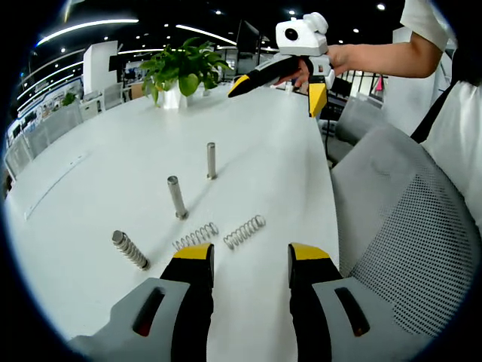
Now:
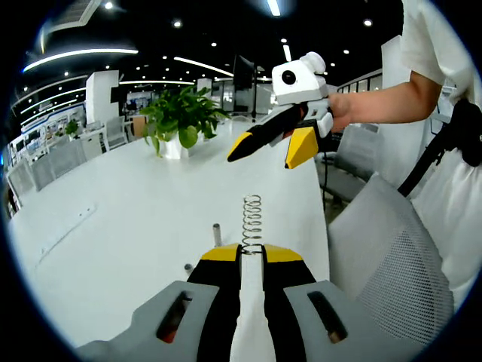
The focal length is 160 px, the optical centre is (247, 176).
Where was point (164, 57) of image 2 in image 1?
[166, 25]
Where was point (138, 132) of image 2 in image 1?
[136, 96]
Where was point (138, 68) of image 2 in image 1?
[138, 37]
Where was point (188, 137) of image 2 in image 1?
[188, 85]
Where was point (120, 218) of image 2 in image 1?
[111, 158]
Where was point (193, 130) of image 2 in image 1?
[194, 79]
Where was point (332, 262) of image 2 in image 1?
[337, 208]
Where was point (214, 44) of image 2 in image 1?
[218, 12]
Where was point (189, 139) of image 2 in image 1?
[189, 87]
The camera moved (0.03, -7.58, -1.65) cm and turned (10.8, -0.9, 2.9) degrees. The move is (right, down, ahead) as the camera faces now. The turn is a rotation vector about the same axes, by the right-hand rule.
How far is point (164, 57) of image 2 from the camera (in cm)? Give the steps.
In image 1: (166, 25)
Lens distortion: too large to triangulate
Depth ~ 359.2 cm
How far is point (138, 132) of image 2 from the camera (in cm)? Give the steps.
In image 1: (136, 96)
Lens distortion: too large to triangulate
Depth ~ 363.1 cm
